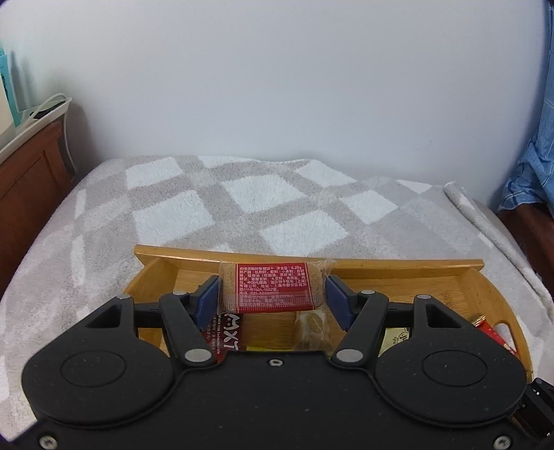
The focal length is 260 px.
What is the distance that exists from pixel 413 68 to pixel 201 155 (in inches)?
15.42

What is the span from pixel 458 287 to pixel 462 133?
0.33 meters

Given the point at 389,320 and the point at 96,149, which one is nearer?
the point at 389,320

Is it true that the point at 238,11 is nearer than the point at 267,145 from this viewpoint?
Yes

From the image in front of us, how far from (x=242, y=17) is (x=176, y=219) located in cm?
29.8

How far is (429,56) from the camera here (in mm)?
300

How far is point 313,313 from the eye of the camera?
0.18 metres

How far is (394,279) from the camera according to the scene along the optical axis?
0.753ft

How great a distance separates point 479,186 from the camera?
462 millimetres

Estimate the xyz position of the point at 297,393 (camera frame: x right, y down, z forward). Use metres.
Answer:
(0.005, 0.039, 0.048)

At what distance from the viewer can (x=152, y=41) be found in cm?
30.2

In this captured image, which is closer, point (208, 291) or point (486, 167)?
point (208, 291)

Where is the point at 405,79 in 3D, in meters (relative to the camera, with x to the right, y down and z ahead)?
(0.211, -0.226, 0.336)

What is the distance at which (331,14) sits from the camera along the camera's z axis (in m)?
0.28

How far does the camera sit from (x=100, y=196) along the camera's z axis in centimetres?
32.0

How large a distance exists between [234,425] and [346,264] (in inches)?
7.80

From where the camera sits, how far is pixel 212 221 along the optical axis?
11.33 inches

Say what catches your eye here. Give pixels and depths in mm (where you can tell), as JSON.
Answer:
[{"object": "brown wooden cabinet", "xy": [24, 180]}, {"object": "wooden tray", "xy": [398, 266], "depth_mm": 224}, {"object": "red biscuit packet", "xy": [272, 287], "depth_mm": 147}]
